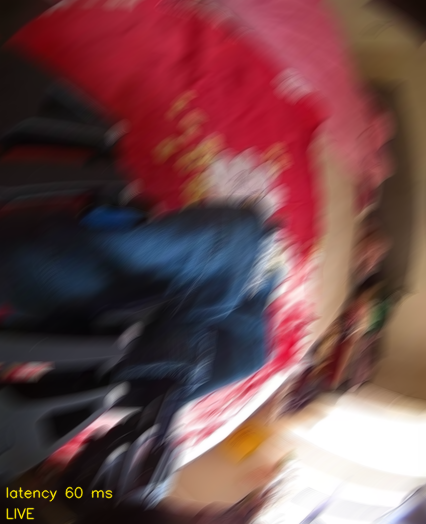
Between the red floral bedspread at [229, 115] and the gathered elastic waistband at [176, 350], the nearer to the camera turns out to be the gathered elastic waistband.
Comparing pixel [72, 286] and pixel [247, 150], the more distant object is pixel [247, 150].
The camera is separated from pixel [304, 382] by 1.286m.
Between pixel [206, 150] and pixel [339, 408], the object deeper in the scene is pixel [339, 408].
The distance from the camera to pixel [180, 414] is 0.265m.
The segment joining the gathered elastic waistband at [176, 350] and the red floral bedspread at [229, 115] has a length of 0.284m.
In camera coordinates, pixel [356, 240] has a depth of 1.222m.
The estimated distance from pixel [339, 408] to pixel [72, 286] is 2.107m.
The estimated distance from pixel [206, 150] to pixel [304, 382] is 1.687m.
